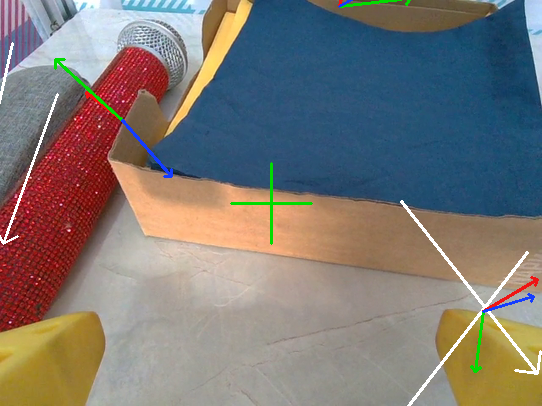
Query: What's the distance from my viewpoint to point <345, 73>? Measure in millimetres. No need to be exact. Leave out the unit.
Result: 224
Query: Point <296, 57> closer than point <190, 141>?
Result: No.
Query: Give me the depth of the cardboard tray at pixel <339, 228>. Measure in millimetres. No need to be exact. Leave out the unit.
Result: 144
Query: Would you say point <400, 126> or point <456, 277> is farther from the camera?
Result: point <400, 126>
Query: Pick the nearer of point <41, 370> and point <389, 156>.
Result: point <41, 370>
